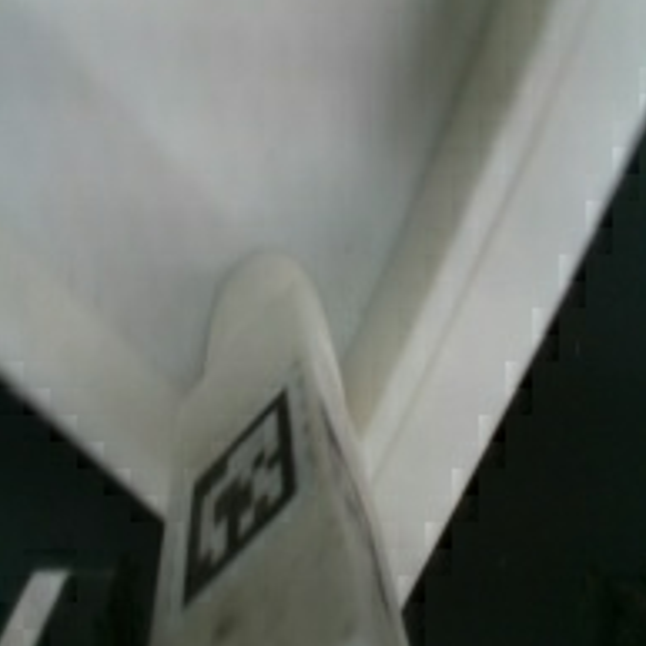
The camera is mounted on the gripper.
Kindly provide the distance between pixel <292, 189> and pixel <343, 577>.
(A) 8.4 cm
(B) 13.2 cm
A
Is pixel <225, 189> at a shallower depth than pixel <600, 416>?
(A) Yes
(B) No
A
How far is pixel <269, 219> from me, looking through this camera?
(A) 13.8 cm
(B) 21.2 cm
A
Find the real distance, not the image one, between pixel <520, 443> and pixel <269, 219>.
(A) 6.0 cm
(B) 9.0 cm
B
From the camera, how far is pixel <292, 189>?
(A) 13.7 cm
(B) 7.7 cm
A
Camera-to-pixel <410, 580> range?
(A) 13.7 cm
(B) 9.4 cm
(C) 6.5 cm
A
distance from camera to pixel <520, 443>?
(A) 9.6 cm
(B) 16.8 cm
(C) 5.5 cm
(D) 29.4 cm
B
